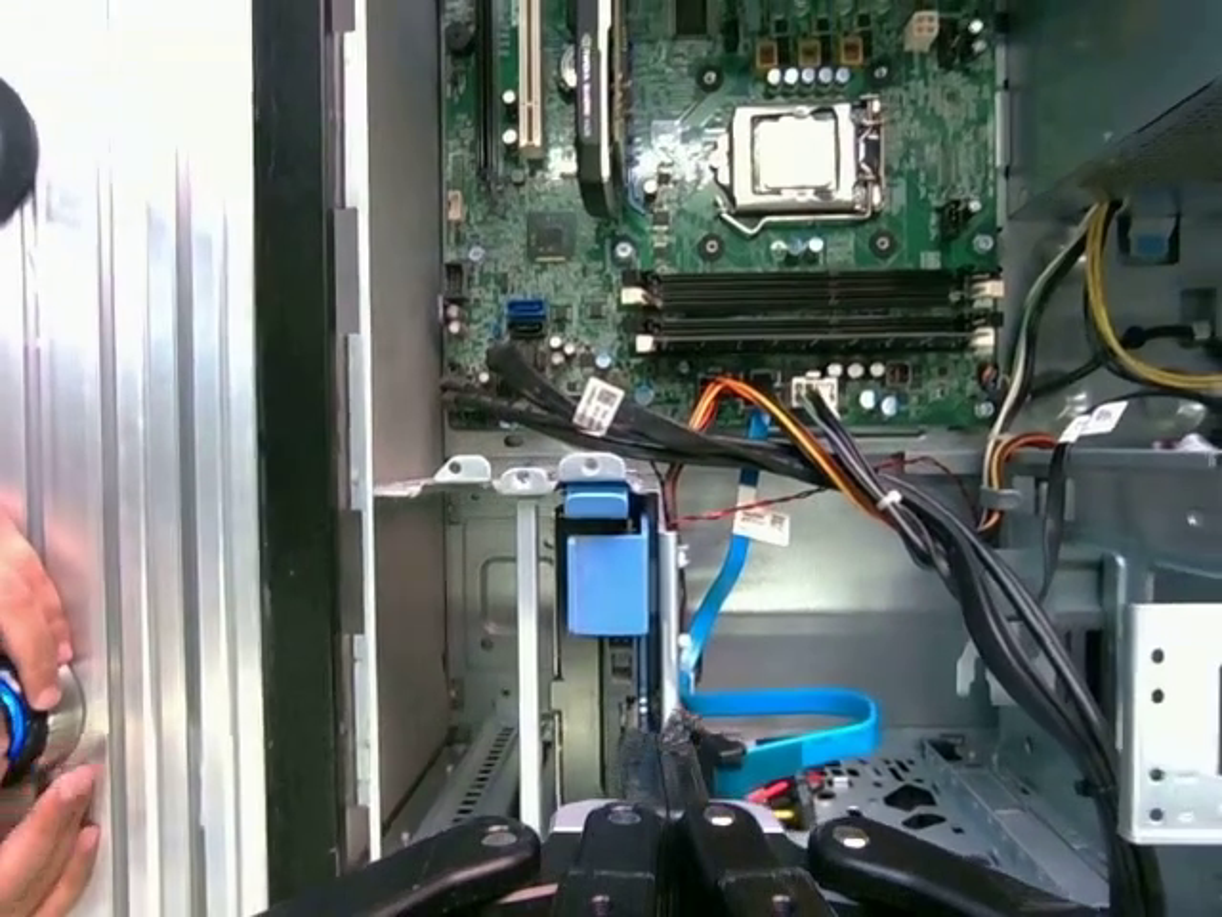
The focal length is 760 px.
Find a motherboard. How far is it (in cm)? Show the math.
Pixel: (701, 190)
Endpoints: (443, 214), (997, 214)
Size in the image = 997 − 443 = 554 px
True size ≈ 24.3 cm
Distance from the camera = focal length × true size / size in the image = 760 × 24.3 / 554 = 33.3 cm
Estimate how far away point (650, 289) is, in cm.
32.2
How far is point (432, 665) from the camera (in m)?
0.32
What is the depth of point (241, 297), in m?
0.36
